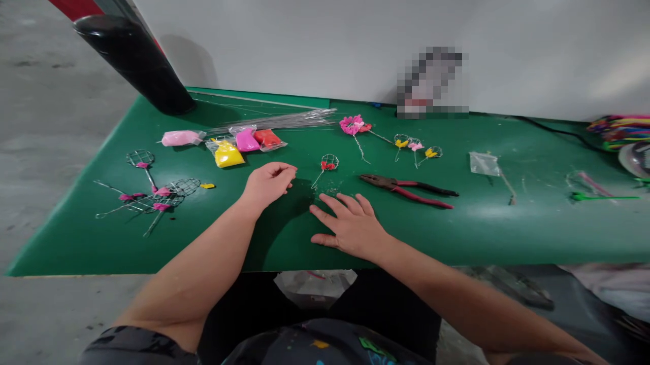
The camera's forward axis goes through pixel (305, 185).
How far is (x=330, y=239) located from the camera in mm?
254

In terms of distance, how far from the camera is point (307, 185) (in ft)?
1.056

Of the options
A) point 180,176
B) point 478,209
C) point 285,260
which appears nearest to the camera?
point 285,260

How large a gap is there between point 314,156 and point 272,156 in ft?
0.304

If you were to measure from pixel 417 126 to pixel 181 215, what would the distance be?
0.621 meters

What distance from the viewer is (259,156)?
0.345 m

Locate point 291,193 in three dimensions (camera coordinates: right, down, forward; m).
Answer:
(-0.027, 0.021, 0.311)

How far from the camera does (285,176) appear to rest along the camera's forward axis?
24.9 cm

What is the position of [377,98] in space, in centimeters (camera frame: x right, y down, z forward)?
(20.2, -32.1, 44.3)

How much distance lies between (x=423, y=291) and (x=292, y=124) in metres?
0.465

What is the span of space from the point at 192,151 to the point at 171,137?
0.046 meters

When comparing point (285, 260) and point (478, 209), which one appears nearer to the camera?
point (285, 260)

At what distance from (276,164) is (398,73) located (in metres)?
0.512

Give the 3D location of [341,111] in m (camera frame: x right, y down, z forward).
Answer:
(0.100, -0.267, 0.435)

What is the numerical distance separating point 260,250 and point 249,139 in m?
0.277

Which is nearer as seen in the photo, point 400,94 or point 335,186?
point 335,186

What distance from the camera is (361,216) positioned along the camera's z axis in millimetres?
264

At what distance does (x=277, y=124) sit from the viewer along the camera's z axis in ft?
1.278

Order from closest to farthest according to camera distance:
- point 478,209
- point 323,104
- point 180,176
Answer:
point 180,176 < point 478,209 < point 323,104

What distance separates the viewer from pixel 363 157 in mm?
370

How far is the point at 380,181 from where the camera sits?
13.00 inches

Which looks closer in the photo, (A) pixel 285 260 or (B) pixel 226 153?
(A) pixel 285 260

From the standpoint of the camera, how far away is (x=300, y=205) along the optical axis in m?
0.298
